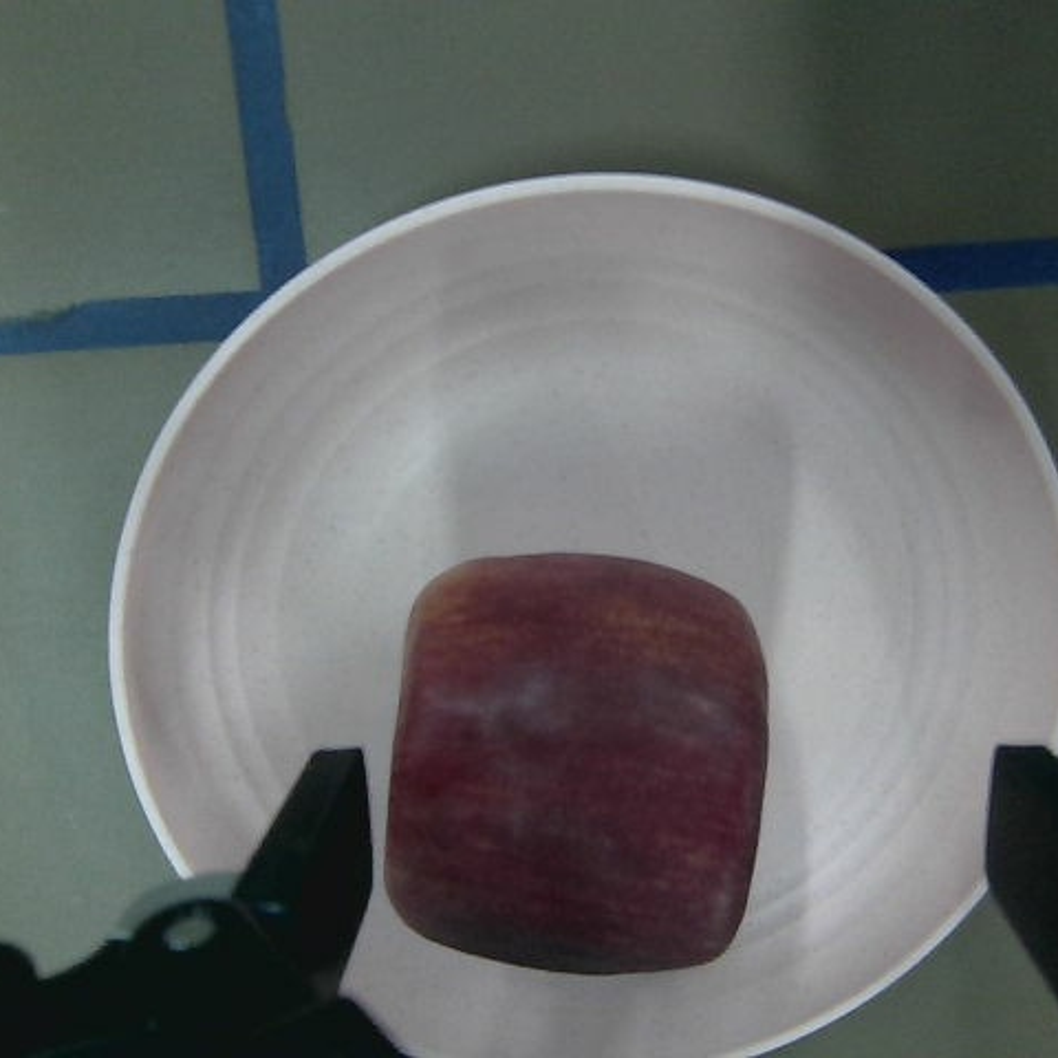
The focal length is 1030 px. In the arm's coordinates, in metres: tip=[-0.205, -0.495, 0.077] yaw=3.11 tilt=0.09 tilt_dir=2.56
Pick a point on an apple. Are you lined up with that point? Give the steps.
Apple: pixel (574, 794)
Spot straight below the gripper: (676, 774)
Offset right in the picture ≈ -0.016 m
Offset up in the picture ≈ -0.003 m
Picture right, in the arm's axes = (cos(yaw), sin(yaw)) = (cos(3.11), sin(3.11)) = (-1.000, 0.032)
Picture up, in the arm's axes = (-sin(yaw), cos(yaw)) = (-0.032, -1.000)
Move = offset right × picture right + offset up × picture up = -0.016 × (-1.000, 0.032) + (-0.003) × (-0.032, -1.000) = (0.016, 0.002) m
Target = tip + move = (-0.205, -0.495) + (0.016, 0.002) = (-0.189, -0.493) m
Length of the move = √(0.016² + 0.002²) = 0.016 m
Lined up (within 0.02 m)? 0.016 < 0.02, so yes
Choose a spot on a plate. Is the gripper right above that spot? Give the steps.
Plate: pixel (607, 375)
Spot straight below the gripper: (676, 774)
Offset right in the picture ≈ -0.006 m
Offset up in the picture ≈ 0.054 m
Picture right, in the arm's axes = (cos(yaw), sin(yaw)) = (cos(3.11), sin(3.11)) = (-1.000, 0.032)
Picture up, in the arm's axes = (-sin(yaw), cos(yaw)) = (-0.032, -1.000)
Move = offset right × picture right + offset up × picture up = -0.006 × (-1.000, 0.032) + 0.054 × (-0.032, -1.000) = (0.004, -0.054) m
Target = tip + move = (-0.205, -0.495) + (0.004, -0.054) = (-0.201, -0.549) m
Length of the move = √(0.004² + (-0.054)²) = 0.054 m
Lined up (within 0.02 m)? 0.054 ≥ 0.02, so no
